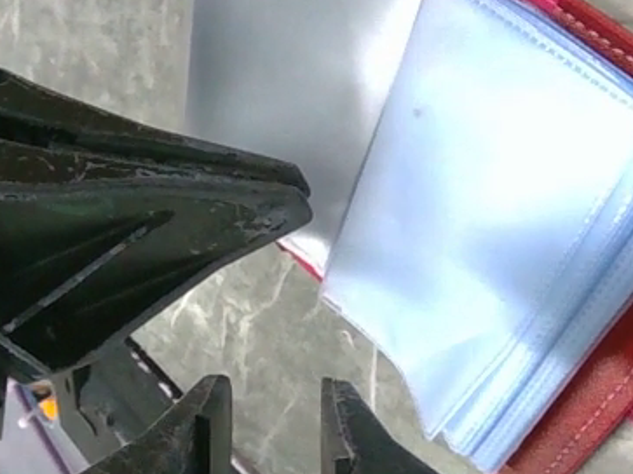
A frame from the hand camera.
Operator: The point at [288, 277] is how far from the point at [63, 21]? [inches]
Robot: Straight line: 6.9 inches.
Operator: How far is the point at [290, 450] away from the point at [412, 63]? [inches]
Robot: Somewhere around 6.3 inches.
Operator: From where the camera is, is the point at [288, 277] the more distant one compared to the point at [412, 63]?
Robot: Yes.
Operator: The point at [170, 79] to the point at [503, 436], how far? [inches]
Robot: It comes to 6.9 inches.
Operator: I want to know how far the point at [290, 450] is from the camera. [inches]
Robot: Depth: 10.7 inches.
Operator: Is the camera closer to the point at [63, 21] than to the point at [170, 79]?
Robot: No.
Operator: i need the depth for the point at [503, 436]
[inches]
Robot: Looks like 6.7 inches.
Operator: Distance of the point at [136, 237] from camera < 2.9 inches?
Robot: No.
